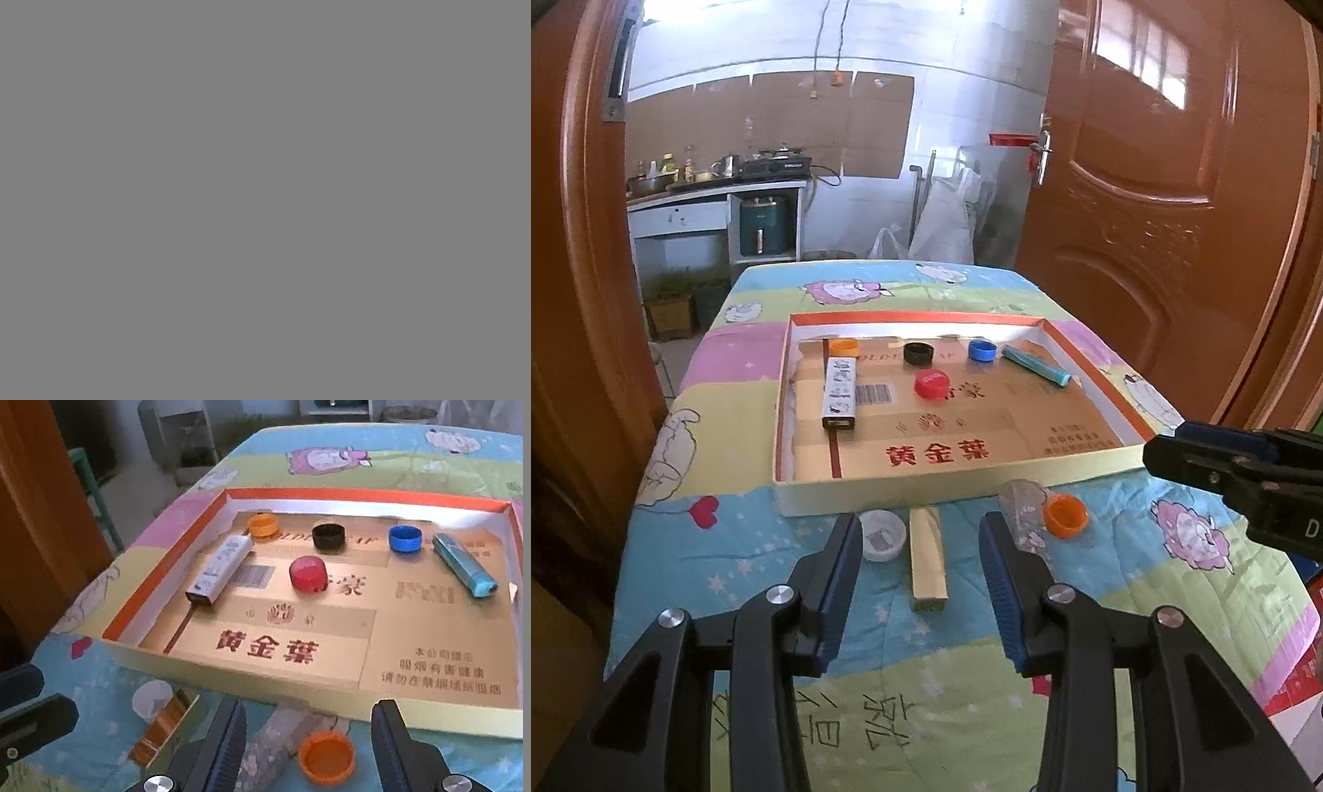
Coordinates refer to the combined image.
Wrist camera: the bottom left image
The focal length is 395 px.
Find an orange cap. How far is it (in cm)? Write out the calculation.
Location: (327, 757)
Endpoints: (298, 764), (355, 753)
Size in pixels = √((355 - 298)² + (764 - 753)²) = 58 px
True size ≈ 3.1 cm
Distance = focal length · true size / size in pixels = 395 · 3.1 / 58 = 21.1 cm
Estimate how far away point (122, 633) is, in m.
0.282
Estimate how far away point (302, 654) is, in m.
0.269
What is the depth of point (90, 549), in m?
0.371
